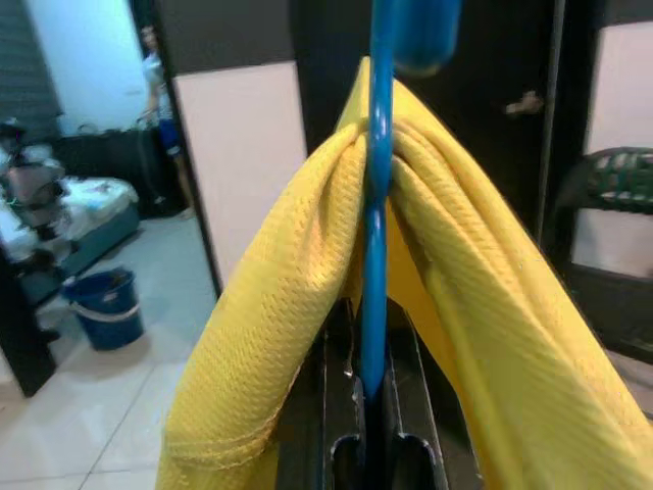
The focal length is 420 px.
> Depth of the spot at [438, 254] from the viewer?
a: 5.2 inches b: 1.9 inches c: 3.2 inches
c
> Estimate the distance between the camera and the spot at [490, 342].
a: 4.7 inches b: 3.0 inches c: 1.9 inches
b
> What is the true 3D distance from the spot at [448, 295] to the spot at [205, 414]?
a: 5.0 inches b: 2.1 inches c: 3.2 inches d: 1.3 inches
b
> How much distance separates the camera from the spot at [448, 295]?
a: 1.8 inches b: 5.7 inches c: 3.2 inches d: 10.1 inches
c
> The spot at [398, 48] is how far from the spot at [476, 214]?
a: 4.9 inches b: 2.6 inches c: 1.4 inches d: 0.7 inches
c
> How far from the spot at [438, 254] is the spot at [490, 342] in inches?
0.7 inches.
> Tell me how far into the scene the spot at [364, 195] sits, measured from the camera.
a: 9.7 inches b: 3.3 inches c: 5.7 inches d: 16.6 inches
b
